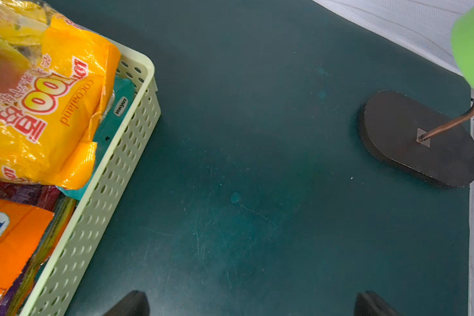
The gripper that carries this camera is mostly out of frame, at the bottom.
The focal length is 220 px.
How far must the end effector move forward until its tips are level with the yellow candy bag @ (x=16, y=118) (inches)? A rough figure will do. 4 in
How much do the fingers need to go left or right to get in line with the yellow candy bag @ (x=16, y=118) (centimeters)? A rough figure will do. Left by 18 cm
